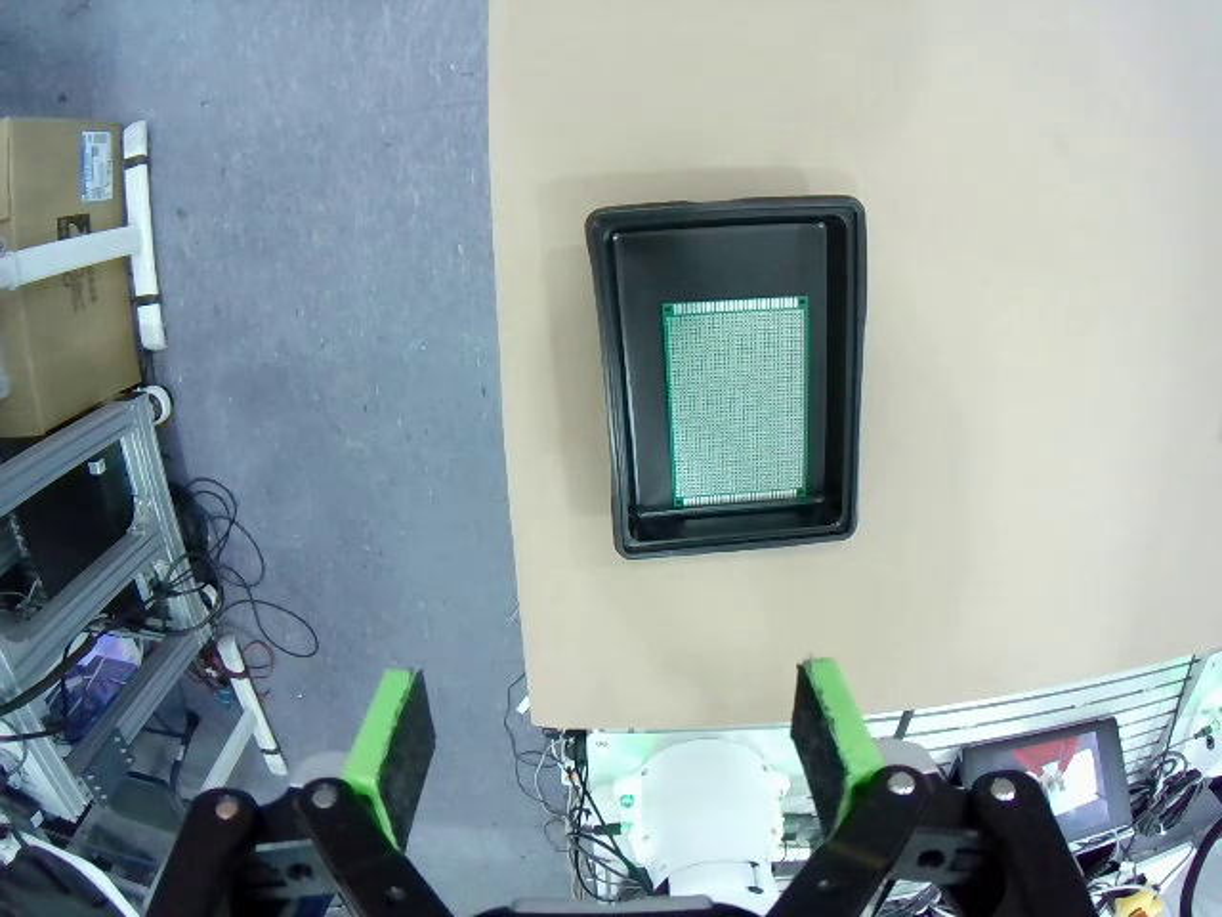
**Question:** How far is it from the cardboard box located at (73, 341) over to the thin green rectangular circuit board located at (736, 402)?
(A) 217.9 cm (B) 128.7 cm
**Answer:** B

**Question:** 4 cm wide hole, the thin green rectangular circuit board pass or not
(A) No (B) Yes
**Answer:** A

**Question:** Estimate depth: the thin green rectangular circuit board.
(A) 18.3 cm (B) 37.9 cm
**Answer:** B

